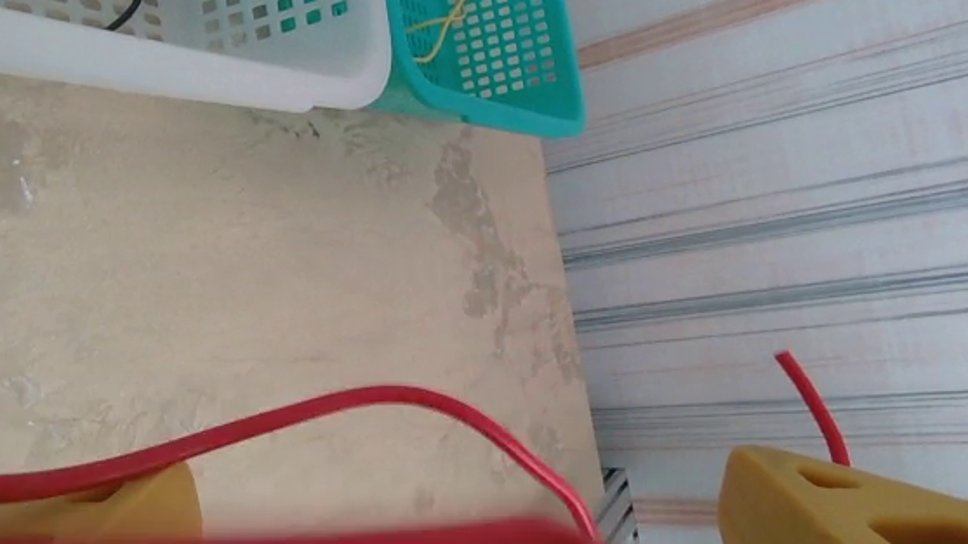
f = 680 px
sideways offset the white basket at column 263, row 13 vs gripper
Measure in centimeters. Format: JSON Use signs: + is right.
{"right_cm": -9.2}
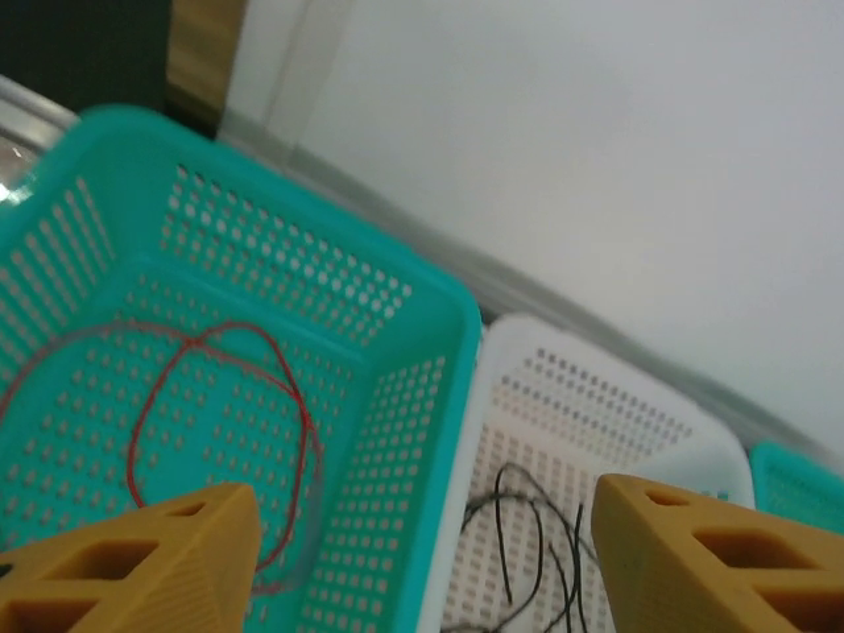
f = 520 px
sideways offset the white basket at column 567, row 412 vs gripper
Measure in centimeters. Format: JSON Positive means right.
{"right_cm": 12.0}
